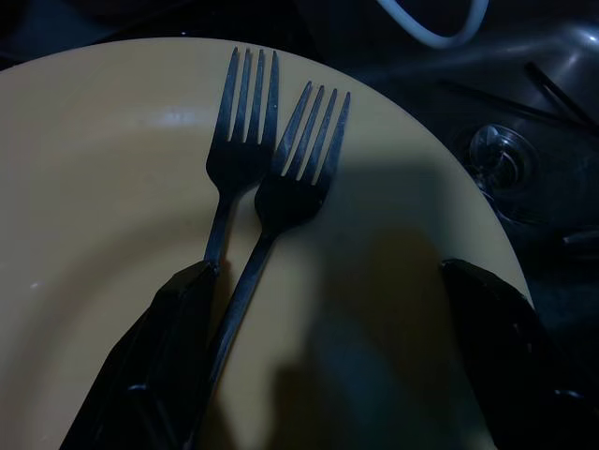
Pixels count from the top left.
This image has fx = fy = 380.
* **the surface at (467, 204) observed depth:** 0.122 m
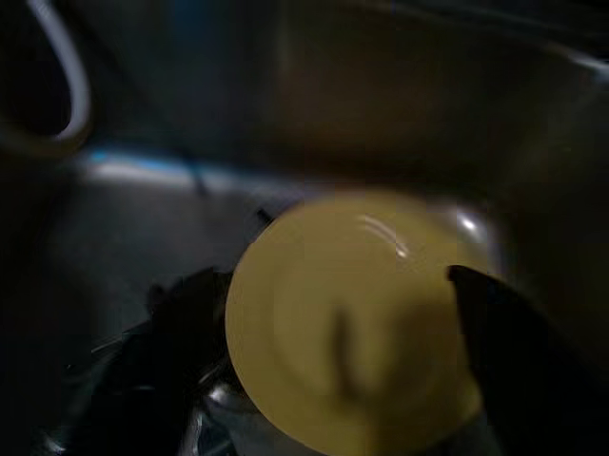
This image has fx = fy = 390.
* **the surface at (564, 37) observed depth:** 0.254 m
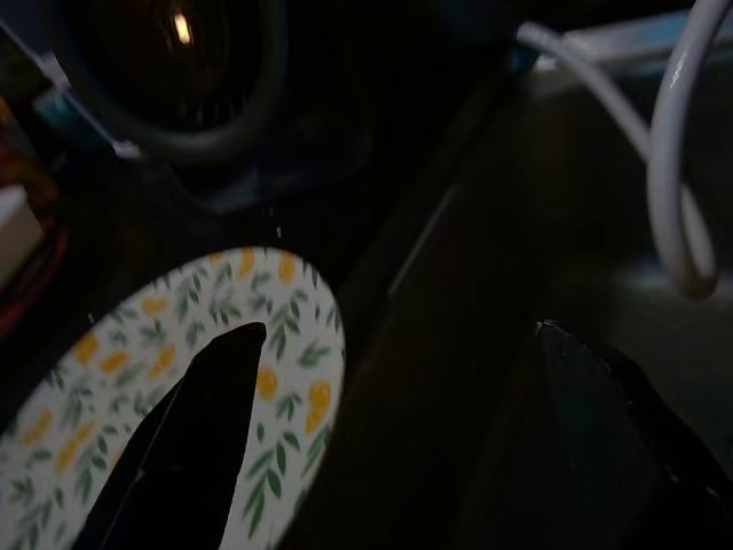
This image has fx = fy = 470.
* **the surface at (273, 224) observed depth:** 0.293 m
